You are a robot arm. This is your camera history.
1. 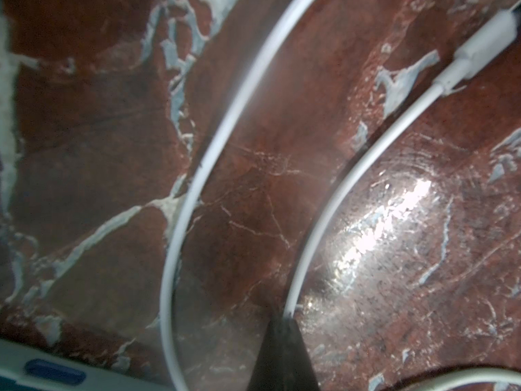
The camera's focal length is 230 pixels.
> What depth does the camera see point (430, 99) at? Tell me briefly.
7.7 cm, roughly.
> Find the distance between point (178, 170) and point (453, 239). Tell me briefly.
They're about 11.2 cm apart.
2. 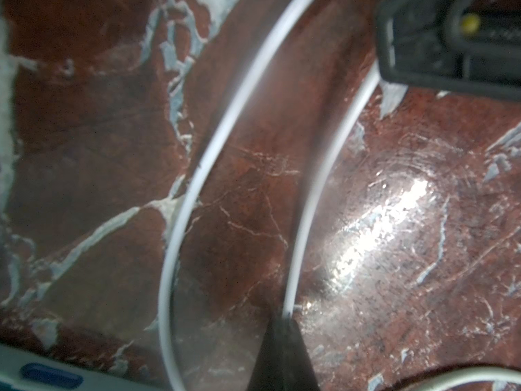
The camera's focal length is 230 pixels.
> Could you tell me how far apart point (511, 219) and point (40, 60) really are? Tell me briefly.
~18.3 cm
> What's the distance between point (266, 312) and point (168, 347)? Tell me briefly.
4.2 cm
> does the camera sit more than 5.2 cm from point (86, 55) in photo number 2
yes
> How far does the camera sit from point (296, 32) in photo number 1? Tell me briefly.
Depth: 7.6 cm.
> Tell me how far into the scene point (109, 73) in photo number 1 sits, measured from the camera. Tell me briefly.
Point (109, 73) in photo number 1 sits about 8.2 cm away.
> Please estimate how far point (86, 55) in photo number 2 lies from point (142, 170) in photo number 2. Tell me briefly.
That's roughly 3.8 cm.
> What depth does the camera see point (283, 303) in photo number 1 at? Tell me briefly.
The camera is 9.6 cm from point (283, 303) in photo number 1.
